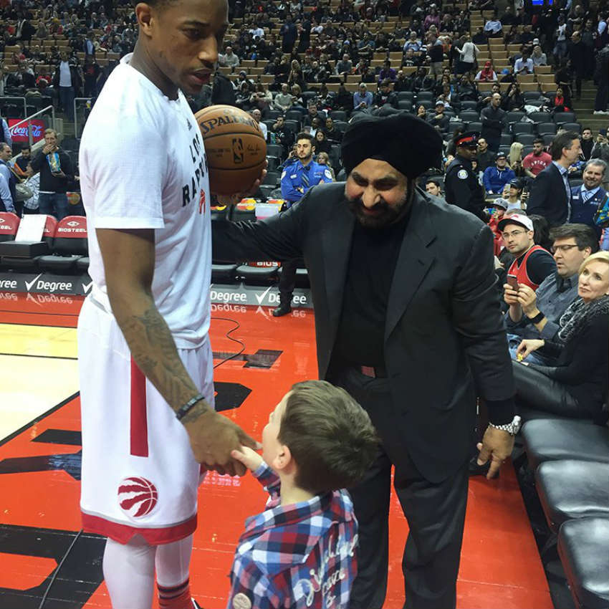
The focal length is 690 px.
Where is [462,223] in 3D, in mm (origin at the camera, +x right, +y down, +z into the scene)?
(459, -234, 2002)

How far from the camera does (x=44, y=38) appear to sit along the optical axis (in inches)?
791

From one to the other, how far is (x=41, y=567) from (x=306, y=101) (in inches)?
546

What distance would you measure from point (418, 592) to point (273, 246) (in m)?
1.19

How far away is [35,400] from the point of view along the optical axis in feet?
15.4

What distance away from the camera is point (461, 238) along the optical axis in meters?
1.97

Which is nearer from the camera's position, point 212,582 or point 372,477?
point 372,477

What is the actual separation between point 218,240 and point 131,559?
969mm

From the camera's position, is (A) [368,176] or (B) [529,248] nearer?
(A) [368,176]

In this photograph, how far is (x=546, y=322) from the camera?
3.99 metres

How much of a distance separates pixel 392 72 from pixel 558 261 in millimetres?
12357

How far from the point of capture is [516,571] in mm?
2912

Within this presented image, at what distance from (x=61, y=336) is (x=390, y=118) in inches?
199

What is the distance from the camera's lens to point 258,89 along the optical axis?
1520cm

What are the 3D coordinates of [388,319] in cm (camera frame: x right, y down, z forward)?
(24, 4, 196)

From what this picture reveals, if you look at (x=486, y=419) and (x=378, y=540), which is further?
(x=486, y=419)

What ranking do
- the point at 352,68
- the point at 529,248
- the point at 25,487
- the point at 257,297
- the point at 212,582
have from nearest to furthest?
the point at 212,582 < the point at 25,487 < the point at 529,248 < the point at 257,297 < the point at 352,68

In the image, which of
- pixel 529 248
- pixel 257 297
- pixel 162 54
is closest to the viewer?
pixel 162 54

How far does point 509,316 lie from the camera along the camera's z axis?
14.9 ft

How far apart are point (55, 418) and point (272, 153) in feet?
29.7

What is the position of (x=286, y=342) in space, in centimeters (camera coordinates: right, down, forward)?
(-16, 34, 616)

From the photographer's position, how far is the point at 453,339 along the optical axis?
205 centimetres

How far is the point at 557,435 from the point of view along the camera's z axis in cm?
322
